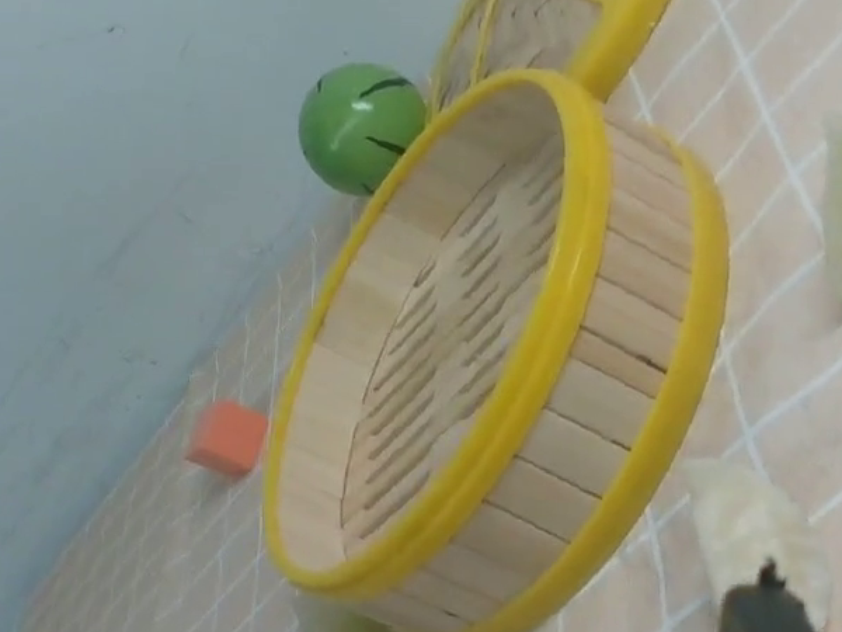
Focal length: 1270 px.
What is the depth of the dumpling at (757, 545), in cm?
34.5
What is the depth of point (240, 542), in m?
0.765
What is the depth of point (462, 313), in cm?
54.2
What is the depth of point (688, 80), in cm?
51.5
